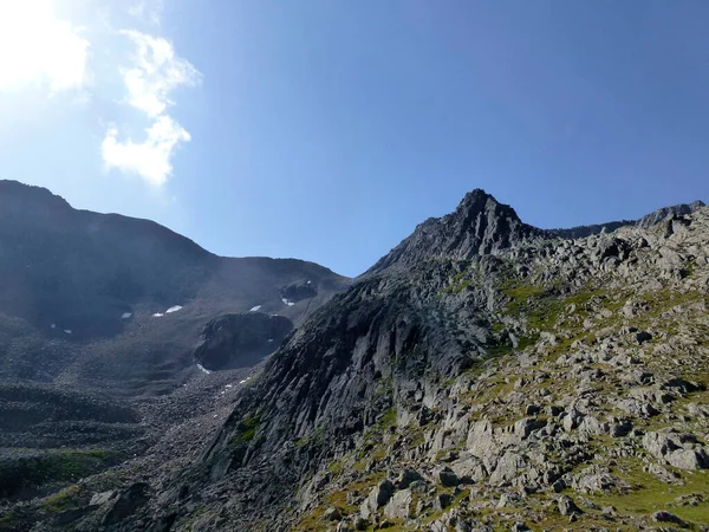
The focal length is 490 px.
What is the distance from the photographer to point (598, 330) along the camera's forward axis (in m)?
69.4

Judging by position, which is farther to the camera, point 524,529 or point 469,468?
point 469,468

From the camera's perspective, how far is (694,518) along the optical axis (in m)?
28.8

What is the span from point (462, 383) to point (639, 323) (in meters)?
25.5

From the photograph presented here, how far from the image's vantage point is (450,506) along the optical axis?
134ft

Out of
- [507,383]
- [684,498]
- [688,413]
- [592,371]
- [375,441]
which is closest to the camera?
[684,498]

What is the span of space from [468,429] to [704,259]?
44.4 m

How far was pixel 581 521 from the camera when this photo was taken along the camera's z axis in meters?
31.8

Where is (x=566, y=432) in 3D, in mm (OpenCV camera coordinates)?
(19126, 14970, 44219)

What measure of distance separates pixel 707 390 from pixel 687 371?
4122 millimetres

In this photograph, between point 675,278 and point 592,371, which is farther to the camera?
point 675,278

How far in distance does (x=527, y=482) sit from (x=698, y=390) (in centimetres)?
1804

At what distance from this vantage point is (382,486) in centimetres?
4934

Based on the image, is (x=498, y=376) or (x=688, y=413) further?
(x=498, y=376)

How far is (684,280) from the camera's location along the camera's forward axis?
2731 inches

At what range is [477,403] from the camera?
62.5 metres

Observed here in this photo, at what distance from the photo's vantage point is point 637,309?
67.8m

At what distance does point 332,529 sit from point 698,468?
32.4 meters

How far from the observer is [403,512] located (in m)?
44.0

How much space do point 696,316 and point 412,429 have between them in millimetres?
38690

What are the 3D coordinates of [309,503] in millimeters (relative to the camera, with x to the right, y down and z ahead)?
(-6216, 32370, 67000)

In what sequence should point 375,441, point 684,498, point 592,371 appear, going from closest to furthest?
point 684,498 < point 592,371 < point 375,441

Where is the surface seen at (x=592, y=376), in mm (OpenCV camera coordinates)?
(25658, 11906, 52844)
